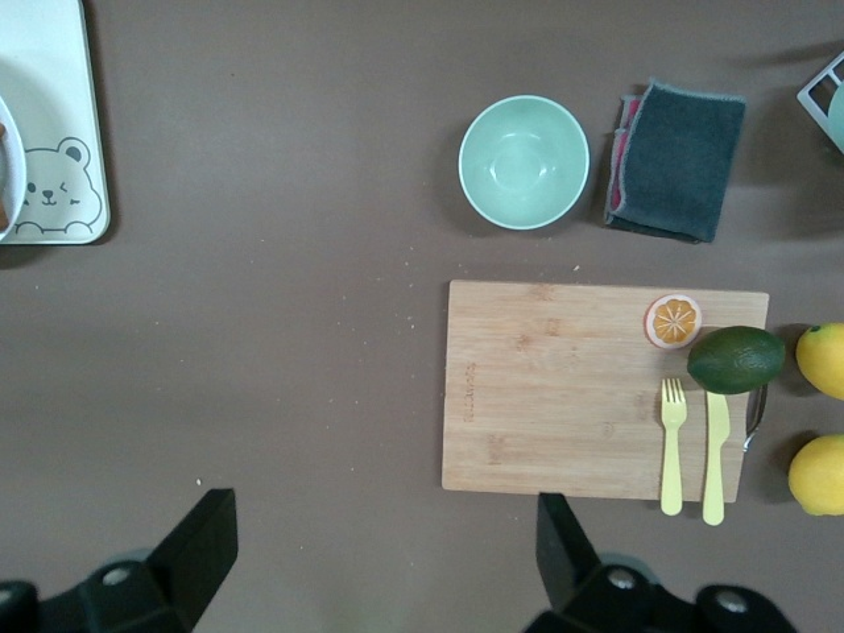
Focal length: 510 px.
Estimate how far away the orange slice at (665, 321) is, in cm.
51.9
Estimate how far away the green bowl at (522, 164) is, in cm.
46.0
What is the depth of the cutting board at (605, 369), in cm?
57.3
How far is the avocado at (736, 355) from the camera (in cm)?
48.7
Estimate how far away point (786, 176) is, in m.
0.51
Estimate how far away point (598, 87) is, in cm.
50.5
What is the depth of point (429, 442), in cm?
58.4
